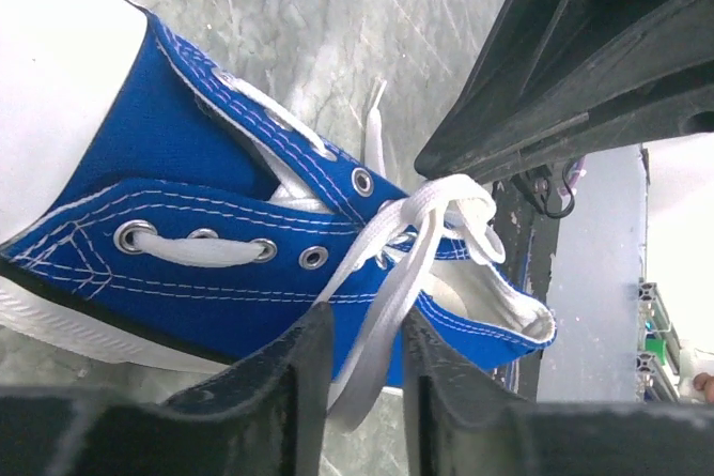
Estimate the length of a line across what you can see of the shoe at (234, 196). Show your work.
True size ≈ 8.2 cm
Edge pixels: (177, 369), (267, 97)
Apparent size = √((267 - 177)² + (369 - 97)²) = 287 px
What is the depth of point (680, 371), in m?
0.90
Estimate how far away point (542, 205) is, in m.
0.40
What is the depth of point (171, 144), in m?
0.12
